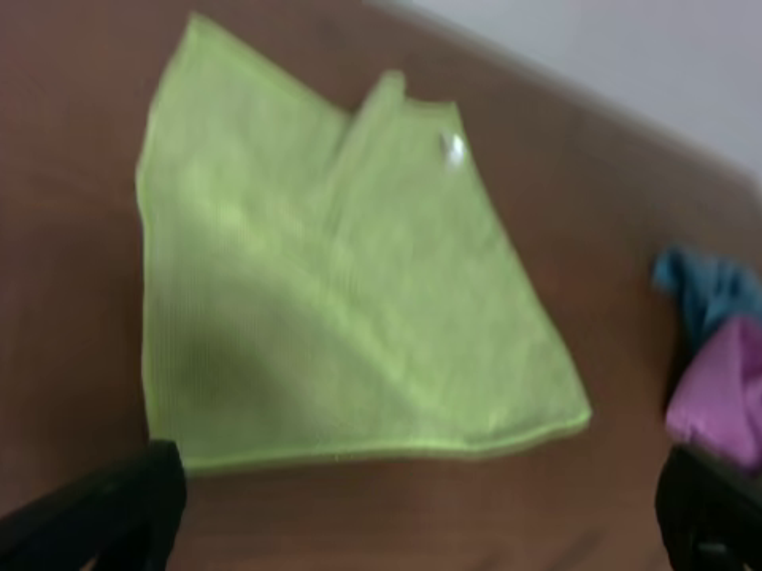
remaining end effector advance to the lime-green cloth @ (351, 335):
20 centimeters.
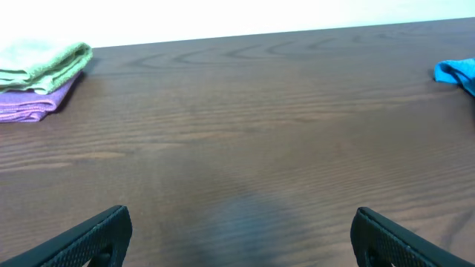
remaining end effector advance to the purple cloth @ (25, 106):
25 centimeters.
